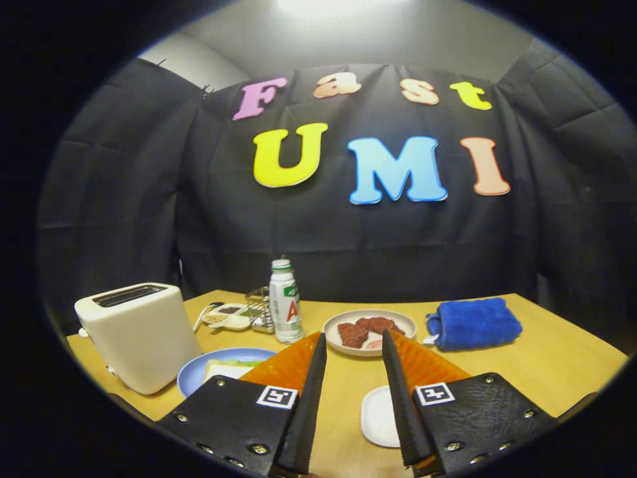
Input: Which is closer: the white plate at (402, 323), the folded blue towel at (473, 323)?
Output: the folded blue towel
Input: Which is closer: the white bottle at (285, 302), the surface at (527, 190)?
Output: the white bottle at (285, 302)
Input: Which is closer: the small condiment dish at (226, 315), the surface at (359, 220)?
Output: the small condiment dish at (226, 315)
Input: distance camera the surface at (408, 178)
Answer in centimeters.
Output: Its depth is about 66.9 centimeters.
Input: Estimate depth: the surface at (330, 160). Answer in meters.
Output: Close to 0.741 meters.
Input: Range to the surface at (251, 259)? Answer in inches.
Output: It's about 31.0 inches away.
